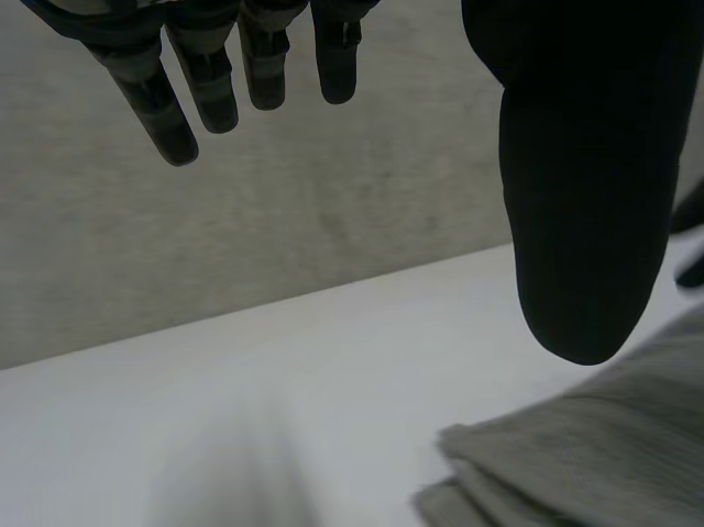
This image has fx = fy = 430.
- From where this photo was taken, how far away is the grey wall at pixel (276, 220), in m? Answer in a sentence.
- It's about 0.679 meters away.
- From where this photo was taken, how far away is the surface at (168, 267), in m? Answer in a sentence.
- It's about 0.639 meters away.
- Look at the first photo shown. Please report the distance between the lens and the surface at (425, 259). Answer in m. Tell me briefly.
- Roughly 0.782 meters.
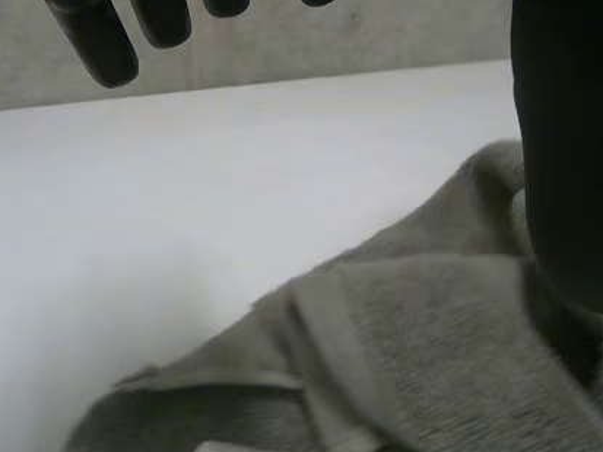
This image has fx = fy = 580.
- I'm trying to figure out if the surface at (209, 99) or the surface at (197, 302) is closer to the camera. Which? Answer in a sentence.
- The nearer one is the surface at (197, 302).
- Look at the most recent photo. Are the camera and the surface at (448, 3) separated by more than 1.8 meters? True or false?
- False
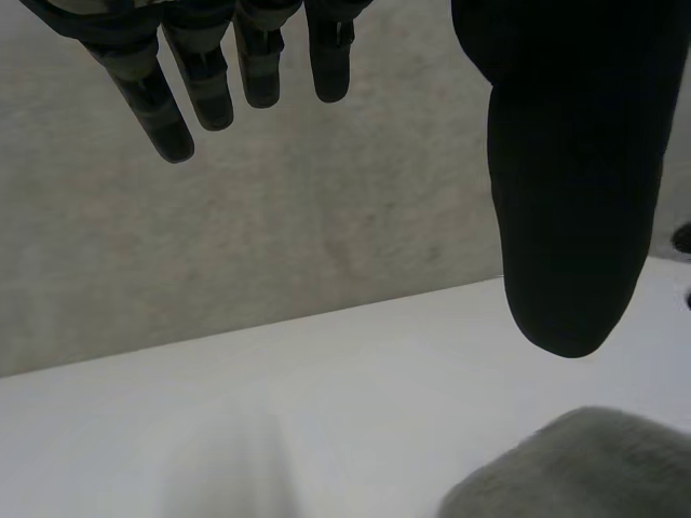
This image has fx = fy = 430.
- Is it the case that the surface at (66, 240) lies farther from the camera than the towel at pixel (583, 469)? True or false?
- True
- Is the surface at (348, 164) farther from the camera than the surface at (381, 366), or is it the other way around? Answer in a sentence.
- The more distant is the surface at (348, 164).
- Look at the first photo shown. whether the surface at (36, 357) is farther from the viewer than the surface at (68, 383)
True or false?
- True
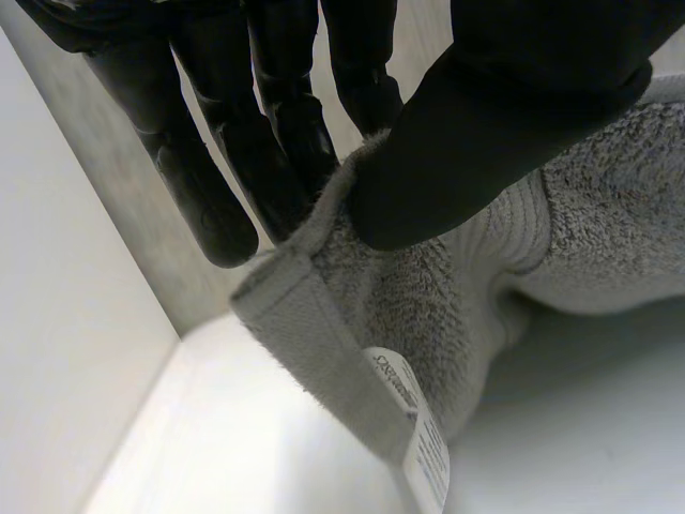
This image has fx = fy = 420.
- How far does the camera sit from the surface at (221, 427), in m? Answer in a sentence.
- It's about 0.426 meters away.
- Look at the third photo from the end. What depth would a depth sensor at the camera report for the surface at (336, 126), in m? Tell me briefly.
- Depth: 0.570 meters.
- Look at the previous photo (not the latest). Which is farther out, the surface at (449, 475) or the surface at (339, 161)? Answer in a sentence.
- I'd go with the surface at (339, 161).
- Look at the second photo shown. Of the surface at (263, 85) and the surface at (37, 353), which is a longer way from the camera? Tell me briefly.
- The surface at (263, 85), by depth.
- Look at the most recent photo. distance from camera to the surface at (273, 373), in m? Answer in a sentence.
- It's 0.483 meters away.
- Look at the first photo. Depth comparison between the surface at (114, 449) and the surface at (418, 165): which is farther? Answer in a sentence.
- It would be the surface at (418, 165).
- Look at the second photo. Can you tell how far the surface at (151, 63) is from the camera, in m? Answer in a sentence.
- The surface at (151, 63) sits about 0.677 meters away.
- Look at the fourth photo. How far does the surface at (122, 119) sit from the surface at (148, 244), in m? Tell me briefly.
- Roughly 0.197 meters in a straight line.
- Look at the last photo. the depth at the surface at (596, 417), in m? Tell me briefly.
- 0.260 meters or so.
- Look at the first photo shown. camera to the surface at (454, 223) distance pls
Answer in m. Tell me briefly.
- Maybe 0.787 meters.
